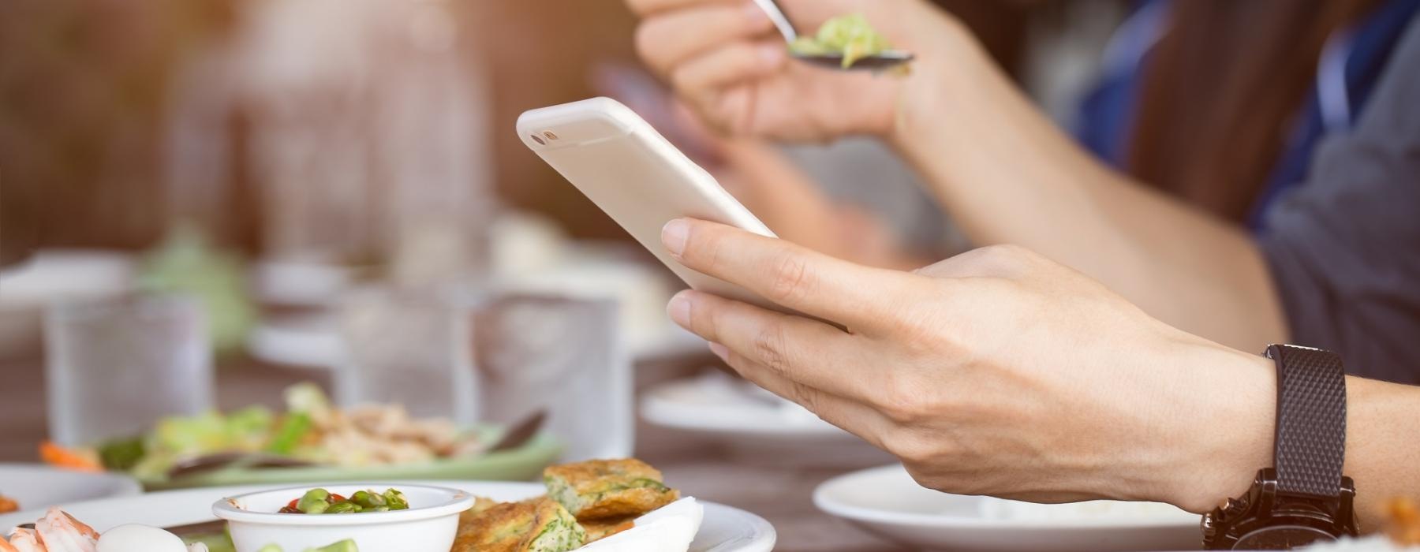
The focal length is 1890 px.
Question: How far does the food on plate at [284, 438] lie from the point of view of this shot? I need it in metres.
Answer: ~0.878 m

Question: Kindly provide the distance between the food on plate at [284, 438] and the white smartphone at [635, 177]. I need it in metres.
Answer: ~0.298 m

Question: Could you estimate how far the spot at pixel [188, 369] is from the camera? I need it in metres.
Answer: ~1.037 m

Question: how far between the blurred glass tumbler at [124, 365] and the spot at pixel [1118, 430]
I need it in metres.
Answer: ~0.568 m

